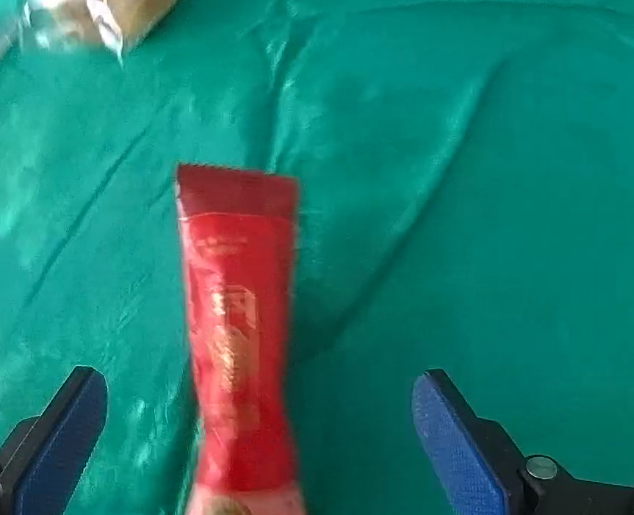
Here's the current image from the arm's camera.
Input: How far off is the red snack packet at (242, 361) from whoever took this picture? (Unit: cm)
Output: 12.5 cm, roughly.
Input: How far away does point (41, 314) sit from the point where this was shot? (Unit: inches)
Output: I'd say 6.8 in.
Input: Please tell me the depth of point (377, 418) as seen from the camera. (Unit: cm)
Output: About 13.7 cm.
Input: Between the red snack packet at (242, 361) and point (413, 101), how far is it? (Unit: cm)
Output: About 12.7 cm apart.
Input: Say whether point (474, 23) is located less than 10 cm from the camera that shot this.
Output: No
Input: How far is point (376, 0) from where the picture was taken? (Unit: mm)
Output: Estimated at 213 mm.
